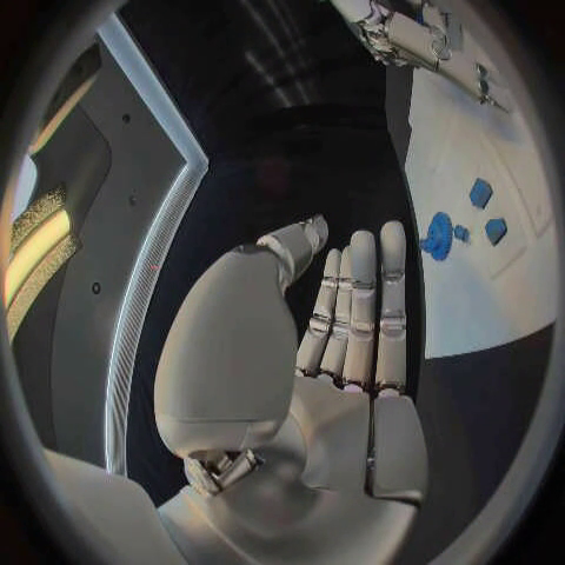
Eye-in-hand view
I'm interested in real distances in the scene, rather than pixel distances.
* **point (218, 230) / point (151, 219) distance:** 2.8 feet
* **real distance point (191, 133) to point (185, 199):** 2.1 feet
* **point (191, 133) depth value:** 4.4 feet
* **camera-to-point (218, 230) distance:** 3.6 feet
